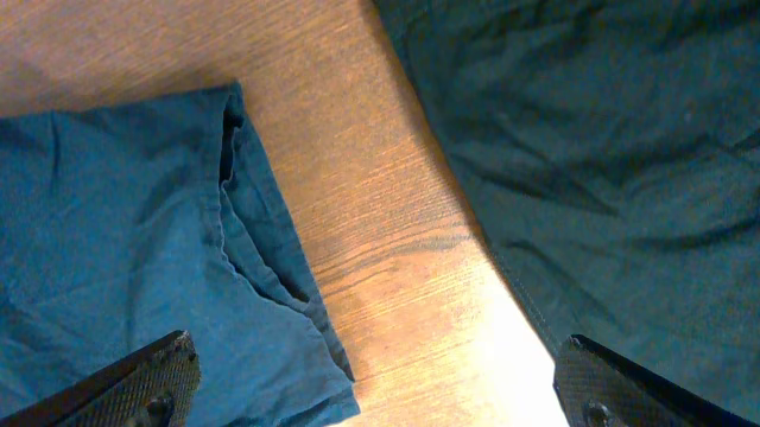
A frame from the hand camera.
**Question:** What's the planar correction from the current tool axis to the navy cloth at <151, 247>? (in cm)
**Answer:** left: 15.9, down: 6.3

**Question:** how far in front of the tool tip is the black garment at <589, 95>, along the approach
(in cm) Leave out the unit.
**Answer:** 18.2

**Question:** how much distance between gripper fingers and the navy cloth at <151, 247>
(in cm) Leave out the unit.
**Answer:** 23.6

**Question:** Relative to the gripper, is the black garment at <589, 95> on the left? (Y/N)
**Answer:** N

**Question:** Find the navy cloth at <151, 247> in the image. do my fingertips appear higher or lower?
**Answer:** lower

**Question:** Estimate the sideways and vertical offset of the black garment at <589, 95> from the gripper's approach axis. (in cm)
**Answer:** right: 13.5, up: 3.8

